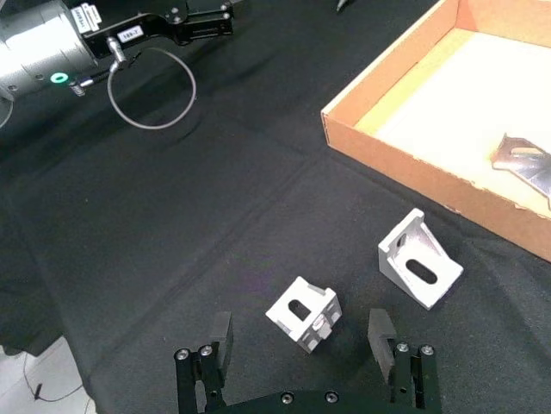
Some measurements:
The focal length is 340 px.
<question>How far is pixel 510,299 from me, looking through this camera?</question>
<answer>20.4 centimeters</answer>
<question>How far is pixel 337,140 from me, looking through this camera?</question>
<answer>28.9 centimeters</answer>
<question>How far is pixel 237,348 from me, looking through this camera?</question>
<answer>23.1 centimeters</answer>
<question>How far is pixel 208,329 from me, looking through this camera?</question>
<answer>24.4 centimeters</answer>
<question>How far is pixel 529,286 from me, looking through this camera?</question>
<answer>20.5 centimeters</answer>
<question>How far is pixel 377,332 from me, looking through this camera?</question>
<answer>14.5 centimeters</answer>
